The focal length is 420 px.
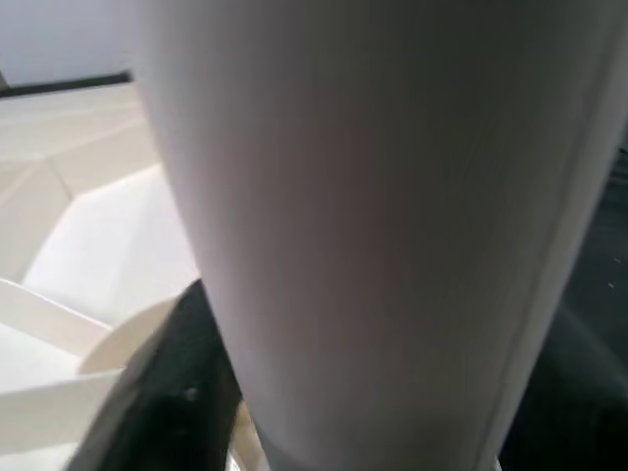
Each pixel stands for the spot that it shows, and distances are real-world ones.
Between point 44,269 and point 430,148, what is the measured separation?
0.831 ft

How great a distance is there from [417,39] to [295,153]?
0.051 feet

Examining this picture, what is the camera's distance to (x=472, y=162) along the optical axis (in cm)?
4.2

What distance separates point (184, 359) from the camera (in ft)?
0.200

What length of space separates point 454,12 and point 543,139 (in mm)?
17

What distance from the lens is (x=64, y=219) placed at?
0.280m

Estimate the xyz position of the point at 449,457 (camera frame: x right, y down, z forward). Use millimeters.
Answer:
(19, 31, 58)

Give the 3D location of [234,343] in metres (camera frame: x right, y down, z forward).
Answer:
(-0.011, 0.015, 0.060)

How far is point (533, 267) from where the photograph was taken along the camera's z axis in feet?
0.172

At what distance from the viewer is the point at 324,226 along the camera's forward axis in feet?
0.152

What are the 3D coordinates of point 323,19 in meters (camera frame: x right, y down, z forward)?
(0.001, -0.019, 0.036)

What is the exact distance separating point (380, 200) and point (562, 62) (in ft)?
0.071

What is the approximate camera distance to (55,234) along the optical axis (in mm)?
265

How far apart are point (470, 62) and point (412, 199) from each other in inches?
0.55

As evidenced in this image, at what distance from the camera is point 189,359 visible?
61mm

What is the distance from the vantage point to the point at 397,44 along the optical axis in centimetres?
3.6

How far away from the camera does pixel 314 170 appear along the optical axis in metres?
0.043
